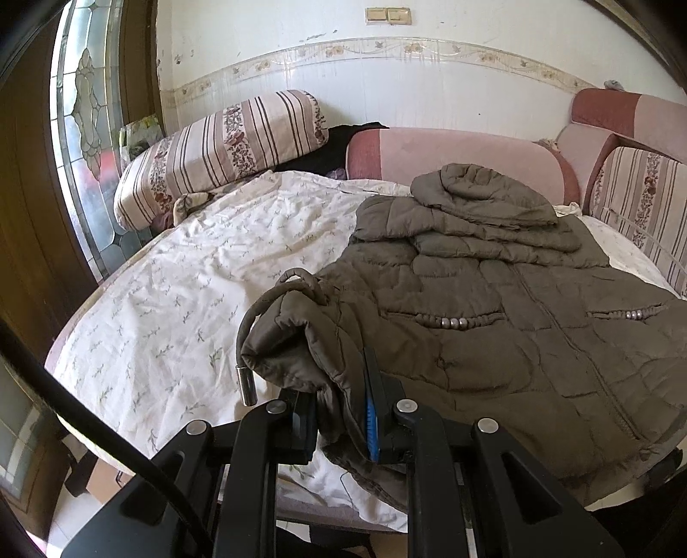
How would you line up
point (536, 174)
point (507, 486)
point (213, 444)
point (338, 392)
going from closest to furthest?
point (507, 486) < point (213, 444) < point (338, 392) < point (536, 174)

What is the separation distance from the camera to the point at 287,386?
0.327 ft

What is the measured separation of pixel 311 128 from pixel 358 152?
161 mm

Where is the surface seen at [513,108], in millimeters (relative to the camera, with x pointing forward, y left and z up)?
(704, -683, 712)

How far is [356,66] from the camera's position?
0.73 metres

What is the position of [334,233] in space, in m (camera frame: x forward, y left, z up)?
(0.497, 0.014, 0.102)

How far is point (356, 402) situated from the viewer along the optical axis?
0.297 feet

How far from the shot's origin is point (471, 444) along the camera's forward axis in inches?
2.43

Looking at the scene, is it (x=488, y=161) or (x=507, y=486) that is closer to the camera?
(x=507, y=486)

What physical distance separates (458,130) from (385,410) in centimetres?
103.2

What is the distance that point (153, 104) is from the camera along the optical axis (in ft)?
2.39

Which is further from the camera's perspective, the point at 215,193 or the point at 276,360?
the point at 215,193

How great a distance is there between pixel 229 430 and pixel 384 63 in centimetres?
110.6

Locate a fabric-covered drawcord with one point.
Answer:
(257,309)

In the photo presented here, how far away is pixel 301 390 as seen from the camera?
9.7 cm

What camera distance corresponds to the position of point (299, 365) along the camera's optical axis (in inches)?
4.11

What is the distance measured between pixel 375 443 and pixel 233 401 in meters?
0.17

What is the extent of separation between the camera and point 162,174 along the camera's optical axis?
0.62 meters
